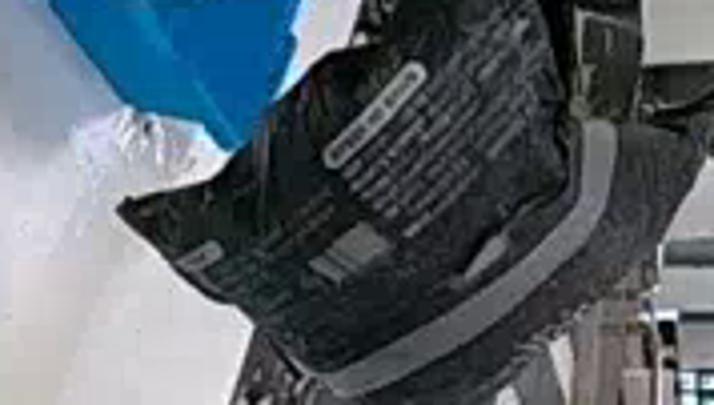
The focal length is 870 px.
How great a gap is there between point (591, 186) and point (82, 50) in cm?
43.8

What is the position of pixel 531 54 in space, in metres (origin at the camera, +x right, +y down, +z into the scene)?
(0.031, -0.026, 0.151)

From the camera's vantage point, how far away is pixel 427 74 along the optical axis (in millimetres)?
144

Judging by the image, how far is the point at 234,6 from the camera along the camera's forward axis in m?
0.631

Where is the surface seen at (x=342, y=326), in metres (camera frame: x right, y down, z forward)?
(-0.002, 0.024, 0.171)

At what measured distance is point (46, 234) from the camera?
50.6 centimetres

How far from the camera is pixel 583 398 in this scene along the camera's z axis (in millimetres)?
6795

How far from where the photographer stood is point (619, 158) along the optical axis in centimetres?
15.8

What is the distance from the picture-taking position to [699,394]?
9317 mm

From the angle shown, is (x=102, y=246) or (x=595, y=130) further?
(x=102, y=246)

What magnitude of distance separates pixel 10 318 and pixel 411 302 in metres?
0.367

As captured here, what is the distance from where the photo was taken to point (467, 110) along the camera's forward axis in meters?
0.146

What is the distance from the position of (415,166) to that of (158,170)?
1.540ft

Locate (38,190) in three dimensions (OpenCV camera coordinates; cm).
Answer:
(-16.1, -0.6, 50.2)

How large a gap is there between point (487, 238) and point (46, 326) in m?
0.400

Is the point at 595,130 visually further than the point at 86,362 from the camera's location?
No

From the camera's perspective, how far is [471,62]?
0.145 meters

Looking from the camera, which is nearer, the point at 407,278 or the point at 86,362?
the point at 407,278

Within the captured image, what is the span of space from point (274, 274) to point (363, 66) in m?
0.044

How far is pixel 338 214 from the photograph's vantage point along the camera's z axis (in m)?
0.154

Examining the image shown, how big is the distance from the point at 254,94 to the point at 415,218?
43.4cm
